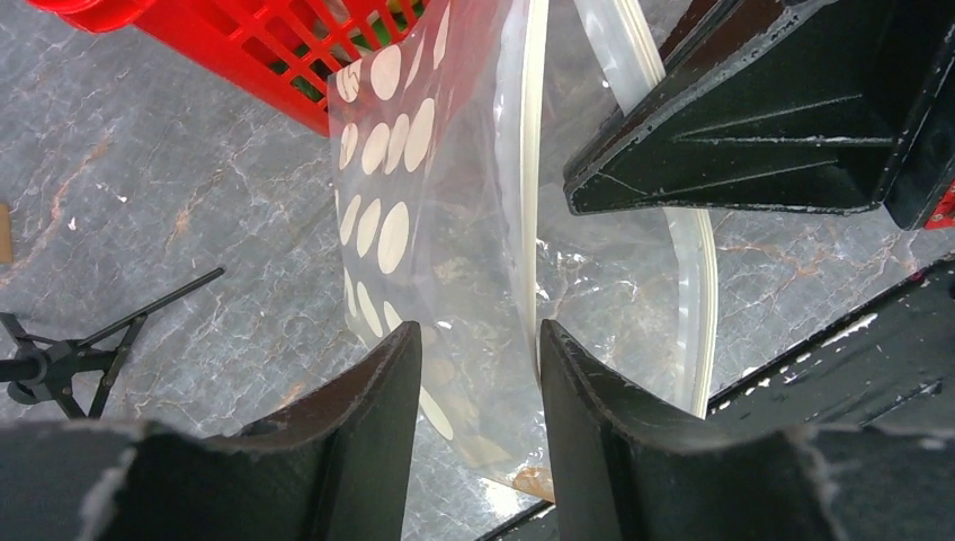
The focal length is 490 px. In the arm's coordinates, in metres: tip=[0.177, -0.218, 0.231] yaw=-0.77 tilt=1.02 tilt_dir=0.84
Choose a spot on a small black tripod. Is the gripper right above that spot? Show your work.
Small black tripod: pixel (41, 371)
Spot straight below the gripper: (501, 336)
Error right in the image ≈ -0.298 m
Error up in the image ≈ -0.022 m
Image right, in the arm's axes = (cos(yaw), sin(yaw)) = (cos(-0.77), sin(-0.77)) = (0.718, -0.696)
Image up, in the arm's axes = (-sin(yaw), cos(yaw)) = (0.696, 0.718)
Move = error right × image right + error up × image up = -0.298 × (0.718, -0.696) + (-0.022) × (0.696, 0.718) = (-0.229, 0.192) m
Goal = tip + move = (0.177, -0.218) + (-0.229, 0.192) = (-0.052, -0.026) m
Length of the move = √((-0.229)² + 0.192²) = 0.299 m
Lined up (within 0.02 m)? 0.299 ≥ 0.02, so no
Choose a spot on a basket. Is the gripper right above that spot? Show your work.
Basket: pixel (250, 40)
Spot straight below the gripper: (501, 336)
Error right in the image ≈ -0.119 m
Error up in the image ≈ 0.147 m
Image right, in the arm's axes = (cos(yaw), sin(yaw)) = (cos(-0.77), sin(-0.77)) = (0.718, -0.696)
Image up, in the arm's axes = (-sin(yaw), cos(yaw)) = (0.696, 0.718)
Move = error right × image right + error up × image up = -0.119 × (0.718, -0.696) + 0.147 × (0.696, 0.718) = (0.017, 0.188) m
Goal = tip + move = (0.177, -0.218) + (0.017, 0.188) = (0.194, -0.030) m
Length of the move = √(0.017² + 0.188²) = 0.189 m
Lined up (within 0.02 m)? 0.189 ≥ 0.02, so no
